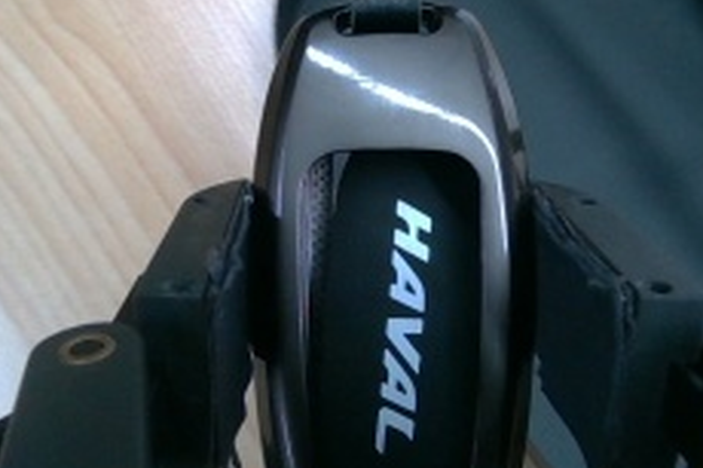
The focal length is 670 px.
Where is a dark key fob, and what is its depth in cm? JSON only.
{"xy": [392, 298], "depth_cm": 8.9}
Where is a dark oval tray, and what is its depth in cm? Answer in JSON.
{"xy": [658, 26], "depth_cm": 23.1}
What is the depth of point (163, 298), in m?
0.072
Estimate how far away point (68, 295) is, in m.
0.220
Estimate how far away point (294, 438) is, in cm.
9.0
